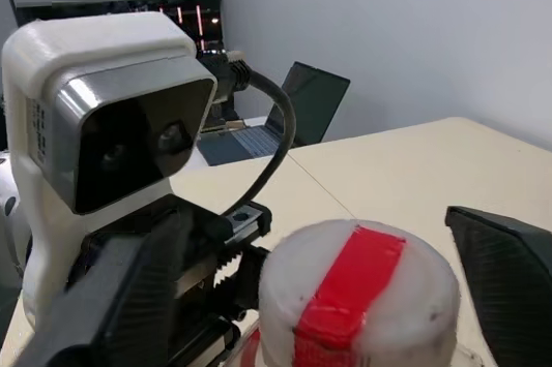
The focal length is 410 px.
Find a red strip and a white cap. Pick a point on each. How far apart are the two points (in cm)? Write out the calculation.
Red strip: at (326, 332), depth: about 6.6 cm
White cap: at (358, 296), depth: about 7.1 cm
Gap in the image plane: about 0.8 cm
Depth gap = 7.1 - 6.6 = 0.5 cm
Total distance = sqrt(gap in the image plane^2 + depth gap^2) = sqrt(0.8^2 + 0.5^2) = 0.9 cm
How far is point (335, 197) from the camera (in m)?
0.54
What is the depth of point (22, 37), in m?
0.09
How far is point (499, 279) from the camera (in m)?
0.08
